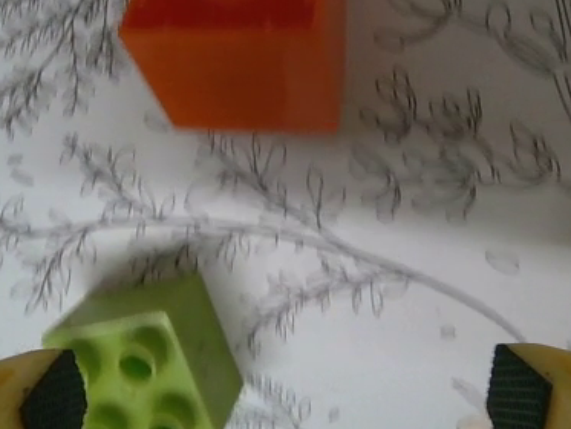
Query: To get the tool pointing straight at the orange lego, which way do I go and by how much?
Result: 0.7 centimeters left, 5.2 centimeters up
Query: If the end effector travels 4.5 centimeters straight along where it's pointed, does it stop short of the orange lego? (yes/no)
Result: no
